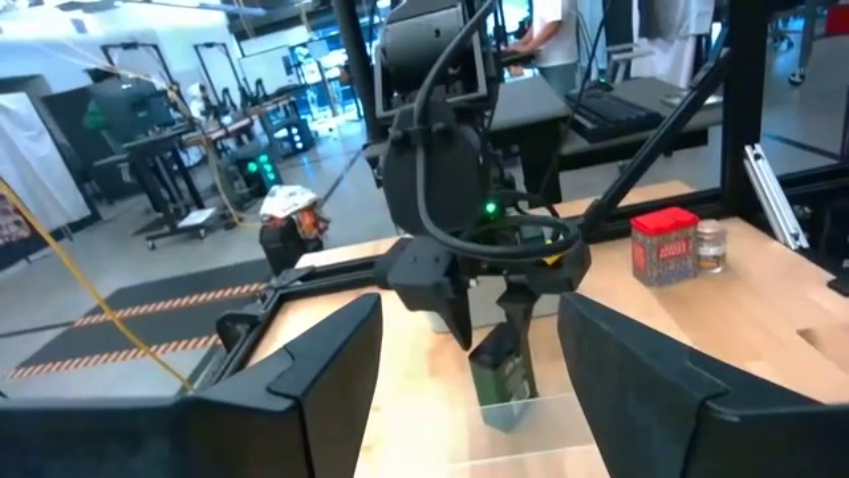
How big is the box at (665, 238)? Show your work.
True size ≈ 9.2 cm
Edge pixels: (665, 209), (665, 284)
Size in pixels = 284 - 209 = 75 px
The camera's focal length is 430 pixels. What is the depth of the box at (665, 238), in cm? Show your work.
Depth = focal length * true size / size in pixels = 430 * 9.2 / 75 = 52.7 cm
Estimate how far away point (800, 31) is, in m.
3.914
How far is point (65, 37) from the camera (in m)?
4.155
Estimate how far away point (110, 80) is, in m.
3.679
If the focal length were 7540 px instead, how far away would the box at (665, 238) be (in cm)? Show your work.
Depth = focal length * true size / size in pixels = 7540 * 9.2 / 75 = 924.9 cm
